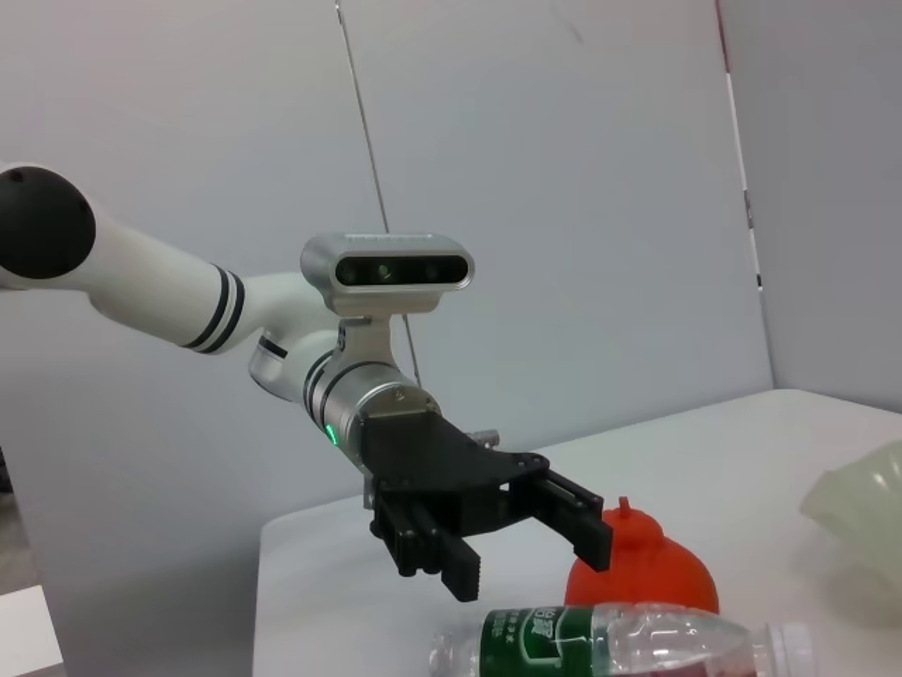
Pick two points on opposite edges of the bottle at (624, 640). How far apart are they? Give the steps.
Real span ≈ 17.6 cm
Edges: (436, 640), (809, 640)
Span in pixels = 809 - 436 = 373 px
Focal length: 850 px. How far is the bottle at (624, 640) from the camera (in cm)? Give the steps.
Depth = focal length × real span / span in pixels = 850 × 17.6 / 373 = 40.1 cm
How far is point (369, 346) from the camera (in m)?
0.534
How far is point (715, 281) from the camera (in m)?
0.964
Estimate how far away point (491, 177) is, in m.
0.885
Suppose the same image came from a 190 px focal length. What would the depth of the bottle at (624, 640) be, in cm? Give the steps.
Depth = focal length × real span / span in pixels = 190 × 17.6 / 373 = 9.0 cm
